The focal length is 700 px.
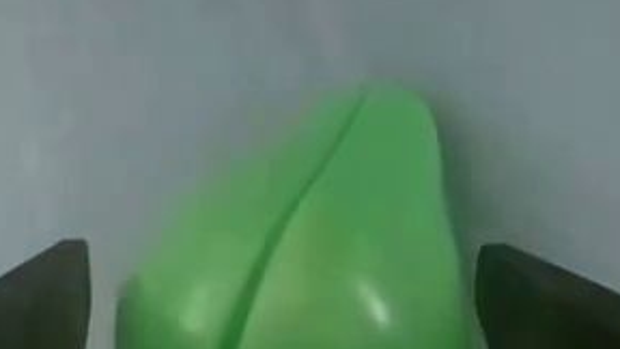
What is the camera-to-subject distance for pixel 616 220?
0.12m

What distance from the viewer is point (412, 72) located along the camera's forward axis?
0.405 feet

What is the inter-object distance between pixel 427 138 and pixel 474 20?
0.96 inches

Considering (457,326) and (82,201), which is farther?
(82,201)

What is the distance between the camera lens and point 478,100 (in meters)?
0.12

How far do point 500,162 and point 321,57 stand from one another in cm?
3.6

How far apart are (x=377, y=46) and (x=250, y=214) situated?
0.04 m

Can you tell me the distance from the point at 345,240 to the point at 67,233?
62 millimetres

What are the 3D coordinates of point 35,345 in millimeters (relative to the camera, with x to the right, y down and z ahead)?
(-32, 20, 78)

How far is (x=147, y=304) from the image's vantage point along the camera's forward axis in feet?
0.32

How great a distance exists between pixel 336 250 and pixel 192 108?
4.6cm

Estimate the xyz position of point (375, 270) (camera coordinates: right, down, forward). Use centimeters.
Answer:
(0.8, 1.3, 9.6)

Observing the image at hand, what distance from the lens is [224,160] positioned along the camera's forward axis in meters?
0.13

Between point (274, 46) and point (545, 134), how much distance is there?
4.9 cm

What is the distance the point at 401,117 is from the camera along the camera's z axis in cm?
11.2

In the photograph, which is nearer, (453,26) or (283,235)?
(283,235)

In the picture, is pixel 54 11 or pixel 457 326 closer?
pixel 457 326

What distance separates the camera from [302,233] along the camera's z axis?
96 mm

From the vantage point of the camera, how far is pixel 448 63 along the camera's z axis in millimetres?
123

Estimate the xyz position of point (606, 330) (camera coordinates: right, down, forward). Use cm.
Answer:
(3.3, 1.8, 8.3)

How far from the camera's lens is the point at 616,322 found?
0.09 meters
